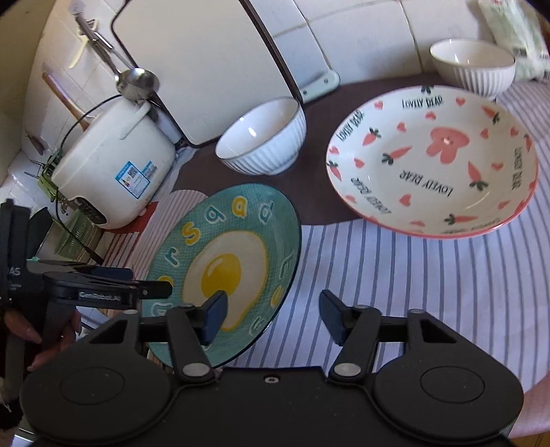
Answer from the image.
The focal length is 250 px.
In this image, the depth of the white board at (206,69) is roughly 35.5 centimetres.
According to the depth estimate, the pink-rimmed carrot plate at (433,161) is 18.9 centimetres from the camera.
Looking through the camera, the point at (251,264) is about 23.9 centimetres away.
